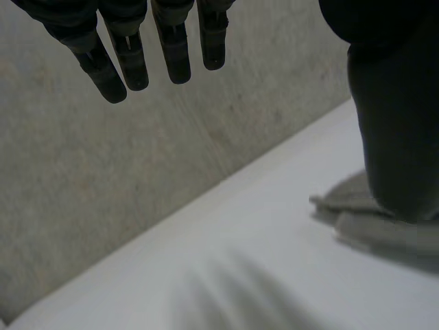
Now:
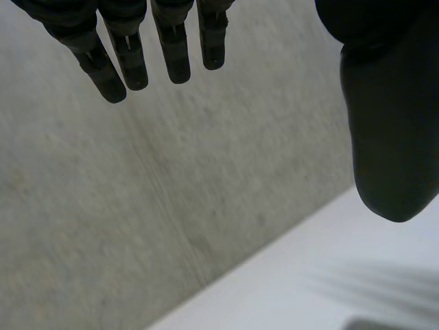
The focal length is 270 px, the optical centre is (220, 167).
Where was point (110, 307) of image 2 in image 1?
[143, 192]
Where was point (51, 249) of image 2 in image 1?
[84, 140]
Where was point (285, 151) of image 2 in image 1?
[301, 47]
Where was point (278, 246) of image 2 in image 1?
[295, 138]
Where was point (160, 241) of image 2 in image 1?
[183, 135]
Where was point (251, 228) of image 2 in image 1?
[268, 124]
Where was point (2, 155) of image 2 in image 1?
[24, 51]
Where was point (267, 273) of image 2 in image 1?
[285, 155]
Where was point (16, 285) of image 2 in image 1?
[60, 171]
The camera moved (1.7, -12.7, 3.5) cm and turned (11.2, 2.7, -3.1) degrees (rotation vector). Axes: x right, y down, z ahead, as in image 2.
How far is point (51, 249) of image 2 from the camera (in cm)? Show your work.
Same point in image 1: (84, 140)
Lens distortion: small
With the camera's turn undone = (84, 140) rotated by (-11.2, -2.7, 3.1) degrees = (68, 185)
Parallax in y = 185 - 249 = -64 px
Pixels from centre = 185 - 167 = 18 px
Depth = (focal length × move down - pixels from centre × move ahead) / parallax = (270 × (-12.7) - 18 × 3.5) / (-64) = (-3429 - 63) / (-64) = -3492 / (-64) = 54.6 cm
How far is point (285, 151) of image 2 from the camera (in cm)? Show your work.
Same point in image 1: (301, 47)
Lens distortion: small
With the camera's turn undone = (301, 47) rotated by (-11.2, -2.7, 3.1) degrees = (287, 111)
Parallax in y = 111 - 151 = -40 px
Pixels from centre = 111 - 167 = -56 px
Depth = (focal length × move down - pixels from centre × move ahead) / parallax = (270 × (-12.7) - (-56) × 3.5) / (-40) = (-3429 - (-196)) / (-40) = -3233 / (-40) = 80.8 cm
